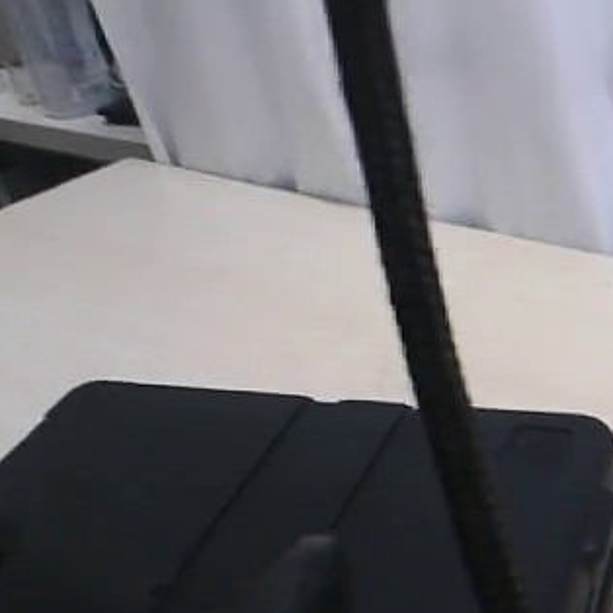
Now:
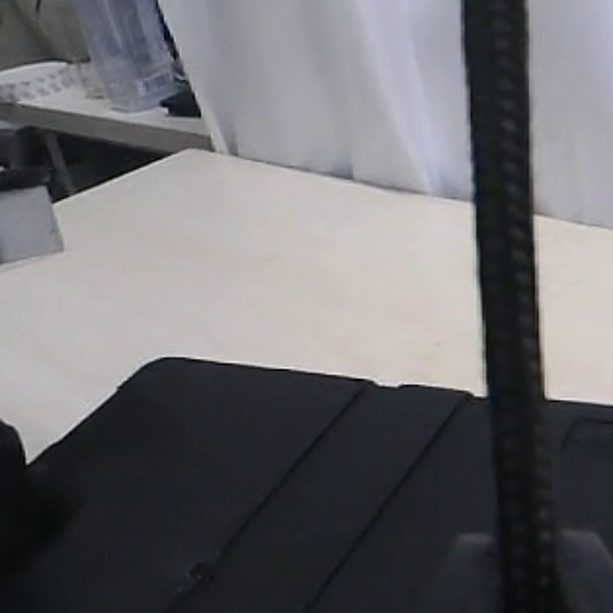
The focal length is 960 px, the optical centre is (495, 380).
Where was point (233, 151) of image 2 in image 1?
[174, 161]
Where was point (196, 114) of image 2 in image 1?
[134, 122]
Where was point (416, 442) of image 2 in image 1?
[369, 455]
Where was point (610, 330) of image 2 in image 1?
[551, 343]
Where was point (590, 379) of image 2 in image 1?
[530, 388]
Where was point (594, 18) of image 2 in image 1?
[534, 41]
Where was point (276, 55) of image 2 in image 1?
[218, 67]
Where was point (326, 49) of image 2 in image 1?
[269, 63]
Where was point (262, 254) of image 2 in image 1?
[206, 266]
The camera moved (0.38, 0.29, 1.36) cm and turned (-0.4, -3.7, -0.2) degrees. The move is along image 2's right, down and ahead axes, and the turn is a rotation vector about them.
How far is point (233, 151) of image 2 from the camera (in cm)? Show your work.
Match in image 1: (174, 161)
Lens distortion: small
Corrected for the turn = (174, 161) rotated by (0.4, 3.7, 0.2) degrees = (242, 157)
Parallax in x = 242 − 233 = 9 px, too small to triangulate
Depth by eye ≈ 81.1 cm
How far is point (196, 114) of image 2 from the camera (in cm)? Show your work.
Match in image 1: (134, 122)
Lens distortion: small
Corrected for the turn = (134, 122) rotated by (0.4, 3.7, 0.2) degrees = (203, 119)
Parallax in x = 203 − 196 = 7 px, too small to triangulate
Depth by eye ≈ 96.7 cm
